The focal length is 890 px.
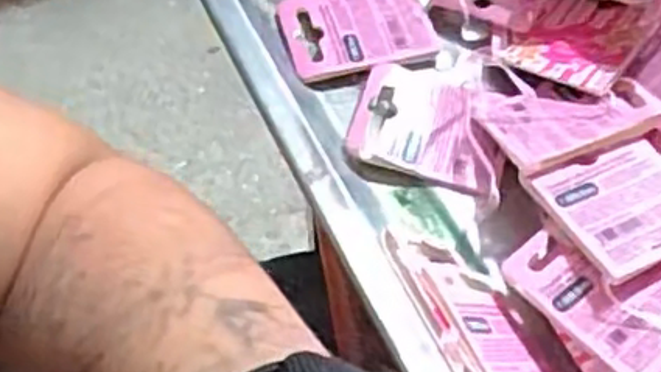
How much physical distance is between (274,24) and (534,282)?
6.32 inches

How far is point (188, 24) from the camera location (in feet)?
4.58

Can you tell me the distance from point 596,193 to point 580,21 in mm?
84

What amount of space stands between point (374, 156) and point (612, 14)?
110 millimetres

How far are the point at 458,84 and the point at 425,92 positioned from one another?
0.046 ft

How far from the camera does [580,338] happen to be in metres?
0.27

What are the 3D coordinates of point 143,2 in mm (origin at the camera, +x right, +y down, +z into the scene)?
(-309, -305, 1461)

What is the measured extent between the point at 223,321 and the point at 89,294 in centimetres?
4.4

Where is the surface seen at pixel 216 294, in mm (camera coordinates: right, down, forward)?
(-29, 27, 226)

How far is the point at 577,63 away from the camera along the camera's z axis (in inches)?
13.16

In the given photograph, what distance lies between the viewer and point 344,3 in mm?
367

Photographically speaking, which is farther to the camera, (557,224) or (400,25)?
(400,25)

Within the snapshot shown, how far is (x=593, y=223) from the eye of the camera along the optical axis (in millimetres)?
290

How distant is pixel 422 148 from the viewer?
33.3cm

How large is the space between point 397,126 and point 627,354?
0.12m

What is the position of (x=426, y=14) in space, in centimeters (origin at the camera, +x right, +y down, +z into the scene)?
(4.1, -7.2, 36.9)

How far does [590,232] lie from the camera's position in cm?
28.8

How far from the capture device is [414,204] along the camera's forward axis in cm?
32.5

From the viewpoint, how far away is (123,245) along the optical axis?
0.25 m
